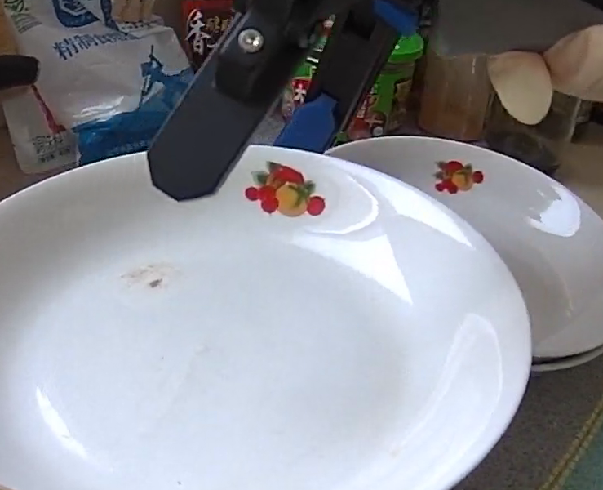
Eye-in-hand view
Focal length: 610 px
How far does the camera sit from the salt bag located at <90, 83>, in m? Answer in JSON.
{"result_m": 0.374}
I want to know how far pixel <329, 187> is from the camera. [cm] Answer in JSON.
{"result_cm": 21.1}
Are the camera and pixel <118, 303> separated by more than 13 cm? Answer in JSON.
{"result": true}
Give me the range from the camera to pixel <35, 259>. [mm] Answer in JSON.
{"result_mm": 179}
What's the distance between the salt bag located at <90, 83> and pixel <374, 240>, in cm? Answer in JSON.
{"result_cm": 25.9}
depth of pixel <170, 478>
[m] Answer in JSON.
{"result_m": 0.128}
